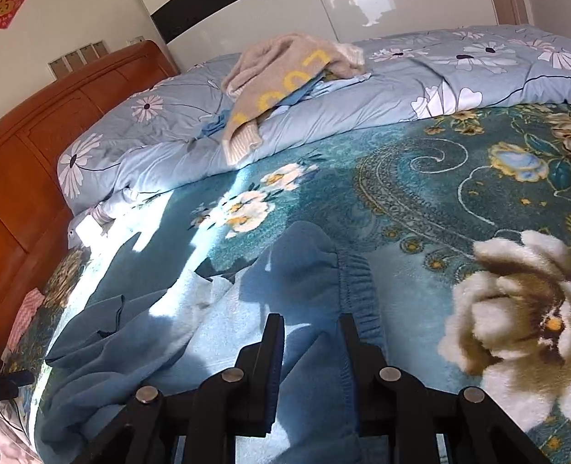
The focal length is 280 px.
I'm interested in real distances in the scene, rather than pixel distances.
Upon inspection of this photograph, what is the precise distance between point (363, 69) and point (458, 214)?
0.433m

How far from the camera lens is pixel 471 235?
202 mm

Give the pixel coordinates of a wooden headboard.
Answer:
[11,191]

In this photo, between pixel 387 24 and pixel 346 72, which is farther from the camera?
pixel 387 24

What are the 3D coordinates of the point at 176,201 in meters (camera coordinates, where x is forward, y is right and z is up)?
(0.572, -0.235, 0.067)

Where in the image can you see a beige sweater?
[286, 68]

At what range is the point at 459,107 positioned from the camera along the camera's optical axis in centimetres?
34.5

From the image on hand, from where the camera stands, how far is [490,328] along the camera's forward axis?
0.141m

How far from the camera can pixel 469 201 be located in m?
0.228

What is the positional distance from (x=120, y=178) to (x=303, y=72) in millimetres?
545

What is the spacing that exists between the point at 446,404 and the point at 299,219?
279mm

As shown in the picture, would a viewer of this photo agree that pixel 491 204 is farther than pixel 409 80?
No

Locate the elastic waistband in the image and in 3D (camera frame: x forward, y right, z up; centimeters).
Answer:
(354,282), at (17.1, 4.3, -3.2)

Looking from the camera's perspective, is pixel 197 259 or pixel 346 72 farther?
pixel 346 72

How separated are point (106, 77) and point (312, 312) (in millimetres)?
1512

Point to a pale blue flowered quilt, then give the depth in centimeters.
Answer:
(445, 72), 36.9 centimeters

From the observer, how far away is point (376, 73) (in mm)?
498

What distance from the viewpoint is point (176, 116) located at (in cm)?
94.1

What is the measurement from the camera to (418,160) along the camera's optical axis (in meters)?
0.313

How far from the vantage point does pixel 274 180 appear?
431mm

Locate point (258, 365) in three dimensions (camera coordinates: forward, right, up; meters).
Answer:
(0.084, -0.010, -0.043)
